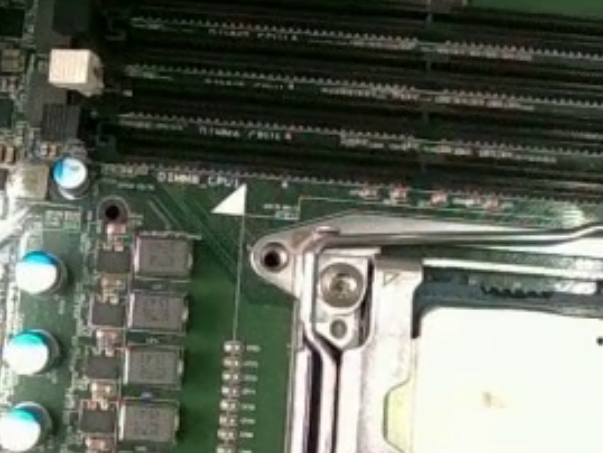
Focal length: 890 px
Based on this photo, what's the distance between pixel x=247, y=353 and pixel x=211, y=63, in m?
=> Approx. 0.057 m.
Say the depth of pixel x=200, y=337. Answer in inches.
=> Approx. 6.7 in.
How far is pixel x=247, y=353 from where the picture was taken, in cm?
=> Approx. 17.2 cm.
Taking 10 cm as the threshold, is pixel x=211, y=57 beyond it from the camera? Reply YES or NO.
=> YES.
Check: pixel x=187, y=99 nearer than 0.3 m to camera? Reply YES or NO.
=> YES.
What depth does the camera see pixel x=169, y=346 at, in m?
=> Approx. 0.165 m.
